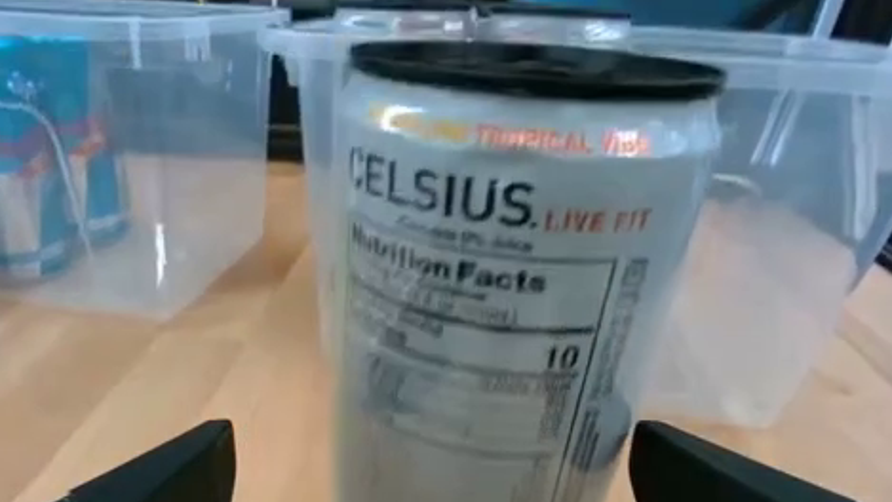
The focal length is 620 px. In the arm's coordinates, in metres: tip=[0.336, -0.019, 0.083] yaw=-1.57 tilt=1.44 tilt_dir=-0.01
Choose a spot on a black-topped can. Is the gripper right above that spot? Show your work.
Black-topped can: at (525, 149)
Where the gripper would land: (415, 450)
Error right in the image ≈ 0.007 m
Error up in the image ≈ -0.010 m (measured in the arm's xy plane; from this camera angle, the point appears above the landing spot)
Image right, in the arm's axes = (cos(yaw), sin(yaw)) = (cos(-1.57), sin(-1.57)) = (0.001, -1.000)
Image up, in the arm's axes = (-sin(yaw), cos(yaw)) = (1.000, 0.001)
Move = error right × image right + error up × image up = 0.007 × (0.001, -1.000) + (-0.010) × (1.000, 0.001) = (-0.010, -0.007) m
Target = tip + move = (0.336, -0.019) + (-0.010, -0.007) = (0.326, -0.026) m
Length of the move = √((-0.010)² + (-0.007)²) = 0.012 m
Lined up (within 0.02 m)? 0.012 < 0.02, so yes
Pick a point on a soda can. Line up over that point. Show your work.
Soda can: at (18, 231)
Where the gripper would land: (415, 450)
Error right in the image ≈ -0.194 m
Error up in the image ≈ 0.236 m
Image right, in the arm's axes = (cos(yaw), sin(yaw)) = (cos(-1.57), sin(-1.57)) = (0.001, -1.000)
Image up, in the arm's axes = (-sin(yaw), cos(yaw)) = (1.000, 0.001)
Move = error right × image right + error up × image up = -0.194 × (0.001, -1.000) + 0.236 × (1.000, 0.001) = (0.236, 0.194) m
Target = tip + move = (0.336, -0.019) + (0.236, 0.194) = (0.572, 0.175) m
Length of the move = √(0.236² + 0.194²) = 0.306 m
Lined up before moving (within 0.02 m)? 0.306 ≥ 0.02, so no
